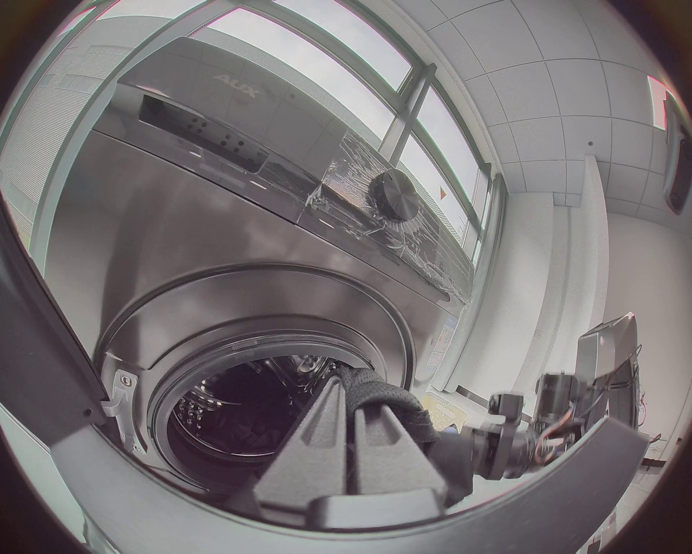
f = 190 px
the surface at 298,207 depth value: 14 cm
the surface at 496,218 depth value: 186 cm
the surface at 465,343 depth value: 184 cm
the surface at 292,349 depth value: 17 cm
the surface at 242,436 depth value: 29 cm
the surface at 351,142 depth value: 16 cm
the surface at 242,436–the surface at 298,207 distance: 46 cm
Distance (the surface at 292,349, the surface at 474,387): 242 cm
